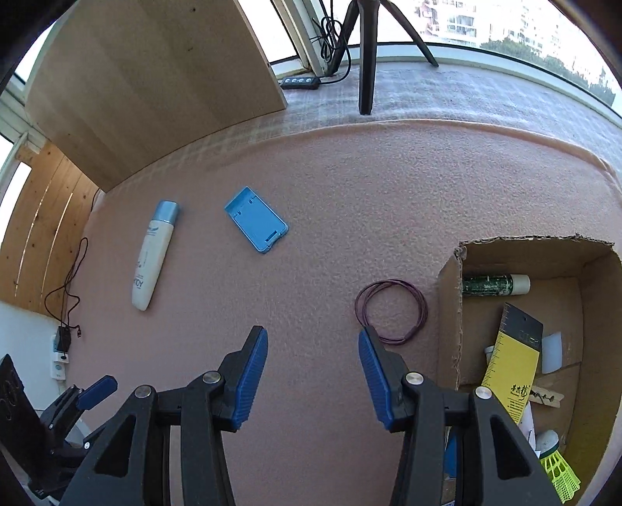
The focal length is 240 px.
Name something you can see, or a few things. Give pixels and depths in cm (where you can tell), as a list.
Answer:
- bottle (152, 254): 24.5 cm
- green tube (495, 285): 13.3 cm
- yellow-green shuttlecock (558, 465)
- stand (256, 225): 22.7 cm
- clothes peg (546, 396)
- cardboard box (451, 295): 11.7 cm

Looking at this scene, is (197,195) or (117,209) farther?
(117,209)

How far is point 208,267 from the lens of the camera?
0.782ft

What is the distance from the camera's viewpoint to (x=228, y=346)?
0.21 m

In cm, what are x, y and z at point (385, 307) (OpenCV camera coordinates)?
(5.5, 2.8, 17.5)

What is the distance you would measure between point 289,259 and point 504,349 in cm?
19.0

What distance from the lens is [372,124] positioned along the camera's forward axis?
22.6cm

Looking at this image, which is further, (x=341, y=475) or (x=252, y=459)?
(x=252, y=459)

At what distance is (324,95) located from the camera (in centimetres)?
27.2

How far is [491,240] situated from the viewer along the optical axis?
104mm

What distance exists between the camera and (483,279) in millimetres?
138

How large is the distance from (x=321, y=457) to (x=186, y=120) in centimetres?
47.0

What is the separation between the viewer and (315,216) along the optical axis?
0.21m

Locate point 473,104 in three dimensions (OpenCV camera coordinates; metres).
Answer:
(0.209, -0.214, 0.202)

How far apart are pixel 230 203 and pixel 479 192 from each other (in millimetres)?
252

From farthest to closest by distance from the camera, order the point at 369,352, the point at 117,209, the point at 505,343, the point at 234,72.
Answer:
the point at 117,209 → the point at 234,72 → the point at 505,343 → the point at 369,352

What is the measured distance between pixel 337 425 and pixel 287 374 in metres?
0.06

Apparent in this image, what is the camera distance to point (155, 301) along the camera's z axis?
0.834ft
